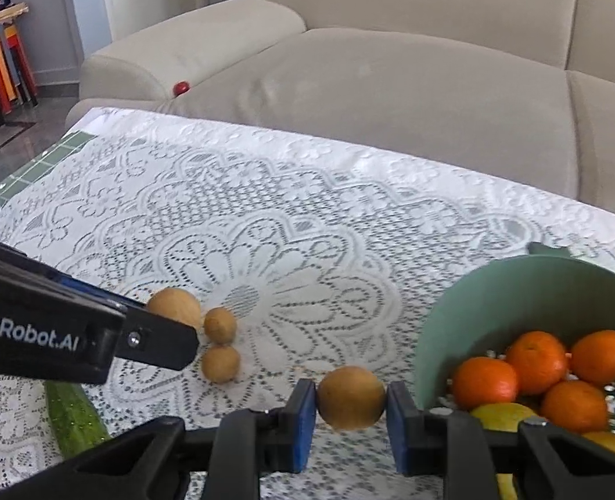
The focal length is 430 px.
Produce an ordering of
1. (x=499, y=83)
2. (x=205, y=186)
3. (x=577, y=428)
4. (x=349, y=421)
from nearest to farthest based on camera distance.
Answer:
(x=349, y=421) < (x=577, y=428) < (x=205, y=186) < (x=499, y=83)

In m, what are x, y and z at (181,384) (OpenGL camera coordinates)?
(-0.094, -0.096, -0.301)

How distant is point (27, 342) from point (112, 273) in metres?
0.350

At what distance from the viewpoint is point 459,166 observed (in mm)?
522

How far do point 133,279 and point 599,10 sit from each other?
1182 mm

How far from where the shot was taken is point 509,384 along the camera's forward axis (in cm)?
23.6

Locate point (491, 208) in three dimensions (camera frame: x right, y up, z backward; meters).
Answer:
(0.194, 0.047, -0.433)

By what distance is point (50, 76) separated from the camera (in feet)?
7.302

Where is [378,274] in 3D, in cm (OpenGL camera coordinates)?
(6.1, -2.1, -37.2)

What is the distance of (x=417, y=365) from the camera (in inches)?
8.07

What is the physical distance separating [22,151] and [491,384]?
2239 mm

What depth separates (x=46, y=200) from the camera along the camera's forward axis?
1.715 feet

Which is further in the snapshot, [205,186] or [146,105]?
[146,105]

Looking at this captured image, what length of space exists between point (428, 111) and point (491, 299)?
1.459 feet

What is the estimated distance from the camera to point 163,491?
68 millimetres

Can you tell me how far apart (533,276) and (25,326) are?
279 millimetres

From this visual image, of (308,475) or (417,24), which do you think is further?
(417,24)

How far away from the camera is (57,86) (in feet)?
7.334

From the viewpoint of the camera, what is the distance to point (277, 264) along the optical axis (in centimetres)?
38.7

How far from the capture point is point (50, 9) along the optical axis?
1.905m

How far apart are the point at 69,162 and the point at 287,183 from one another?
0.373 metres

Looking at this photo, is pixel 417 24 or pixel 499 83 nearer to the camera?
pixel 499 83

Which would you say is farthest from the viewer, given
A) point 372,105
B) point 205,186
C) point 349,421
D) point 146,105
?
point 146,105
